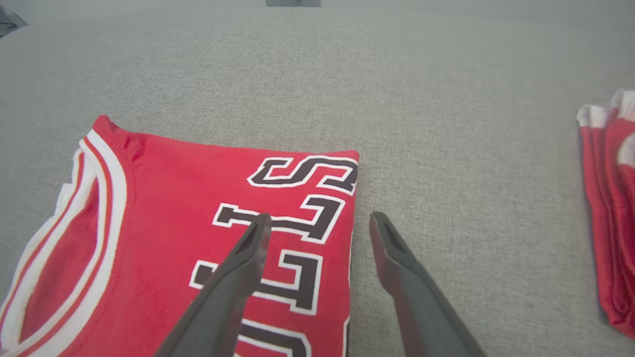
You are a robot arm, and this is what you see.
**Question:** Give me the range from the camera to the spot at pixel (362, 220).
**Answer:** 14.8cm

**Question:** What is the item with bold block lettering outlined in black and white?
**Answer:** It looks like a folded red sports jersey.

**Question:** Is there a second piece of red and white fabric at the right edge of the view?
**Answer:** Yes, there is.

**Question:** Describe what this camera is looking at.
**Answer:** The camera looks down at a grey surface with a red garment lying on it, marked with large outlined letters and white striped trim. Two dark gripper fingers reach in from the bottom, and another red and white cloth item is partly visible on the right.

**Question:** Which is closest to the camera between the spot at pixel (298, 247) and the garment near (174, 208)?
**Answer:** the spot at pixel (298, 247)

